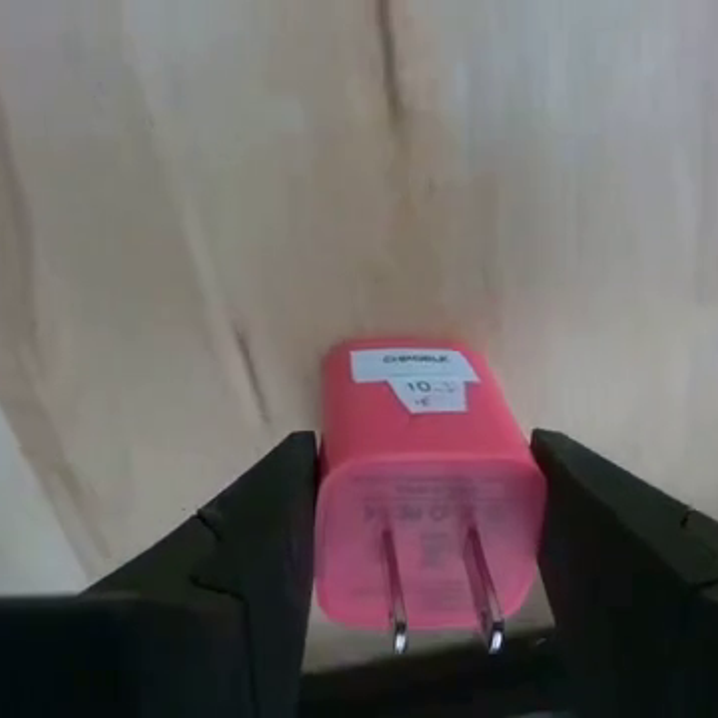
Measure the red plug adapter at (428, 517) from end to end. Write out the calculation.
Physical span: about 5.0 cm
Opposite edges: (423, 626), (438, 341)
Span in pixels = sqrt((438 - 423)^2 + (626 - 341)^2) = 285 px
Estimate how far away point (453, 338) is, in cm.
13.0
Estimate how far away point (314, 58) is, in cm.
10.4
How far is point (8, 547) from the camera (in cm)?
14.9
